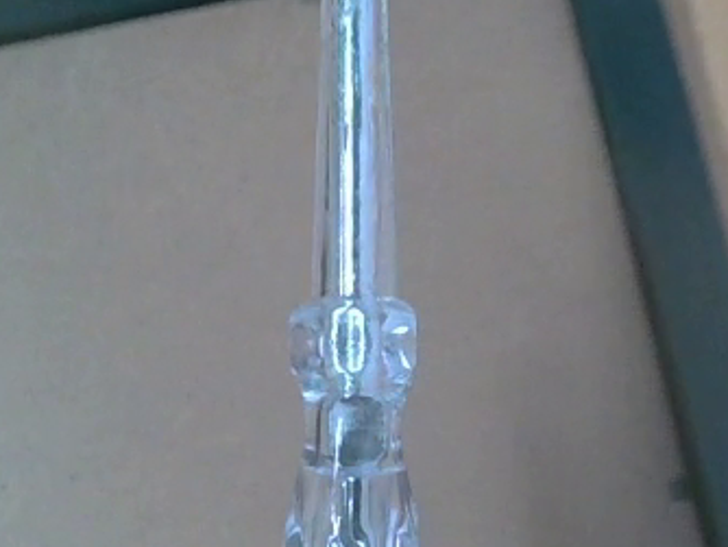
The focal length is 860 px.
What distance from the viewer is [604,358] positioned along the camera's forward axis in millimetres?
173

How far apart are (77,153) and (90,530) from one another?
7.4 cm

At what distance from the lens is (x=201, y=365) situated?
168 millimetres

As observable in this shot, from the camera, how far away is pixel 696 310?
17.2 cm

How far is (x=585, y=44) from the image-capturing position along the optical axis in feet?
0.582

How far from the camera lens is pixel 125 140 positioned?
172mm

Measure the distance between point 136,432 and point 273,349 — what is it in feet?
0.103

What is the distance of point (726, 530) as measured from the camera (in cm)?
16.6

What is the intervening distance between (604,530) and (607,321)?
1.65 inches

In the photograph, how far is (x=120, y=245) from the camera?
6.69 inches

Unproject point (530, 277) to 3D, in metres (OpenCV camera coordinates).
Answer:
(0.034, 0.001, 0.174)

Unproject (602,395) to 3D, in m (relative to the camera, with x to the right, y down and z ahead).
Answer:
(0.048, 0.025, 0.172)

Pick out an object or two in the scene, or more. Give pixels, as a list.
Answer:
- clear-handled screwdriver (349, 253)

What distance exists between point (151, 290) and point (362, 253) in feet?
0.267

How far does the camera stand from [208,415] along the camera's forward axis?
16.7 centimetres
